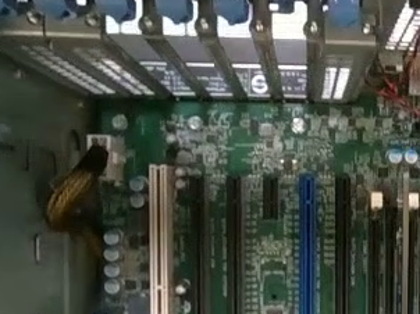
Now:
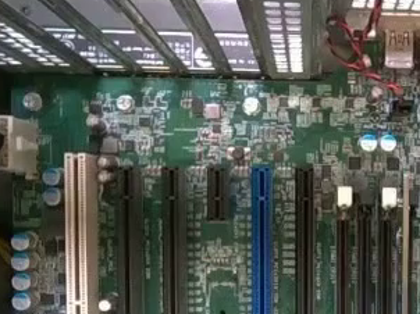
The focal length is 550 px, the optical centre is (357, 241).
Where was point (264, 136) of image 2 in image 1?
[309, 150]
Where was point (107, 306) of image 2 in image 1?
[182, 290]
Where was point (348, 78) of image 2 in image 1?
[377, 102]
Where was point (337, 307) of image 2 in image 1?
[368, 292]
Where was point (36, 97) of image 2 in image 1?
[123, 119]
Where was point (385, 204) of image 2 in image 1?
[410, 207]
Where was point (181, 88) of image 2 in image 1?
[240, 110]
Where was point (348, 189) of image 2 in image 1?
[379, 194]
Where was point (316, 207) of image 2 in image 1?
[351, 209]
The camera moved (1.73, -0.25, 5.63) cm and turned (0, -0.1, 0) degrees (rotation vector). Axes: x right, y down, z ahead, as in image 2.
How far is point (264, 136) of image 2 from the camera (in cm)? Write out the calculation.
In image 1: (309, 150)
Lens distortion: small
With the camera's turn undone = (309, 150) rotated by (0, 0.1, 0) degrees = (310, 150)
Disparity in x = 310 - 264 = 46 px
Pixels from centre = 310 - 357 = -47 px
Depth = (focal length * move right - pixels from centre * move ahead) / disparity = (550 * 1.73 - (-47) * 5.63) / 46 = (951.5 - (-264.61)) / 46 = 1216.11 / 46 = 26.4 cm
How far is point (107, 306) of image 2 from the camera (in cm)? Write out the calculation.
In image 1: (182, 290)
Lens distortion: small
With the camera's turn undone = (182, 290) rotated by (0, 0.1, 0) degrees = (183, 290)
Disparity in x = 183 - 107 = 76 px
Pixels from centre = 183 - 357 = -174 px
Depth = (focal length * move right - pixels from centre * move ahead) / disparity = (550 * 1.73 - (-174) * 5.63) / 76 = (951.5 - (-979.62)) / 76 = 1931.12 / 76 = 25.4 cm
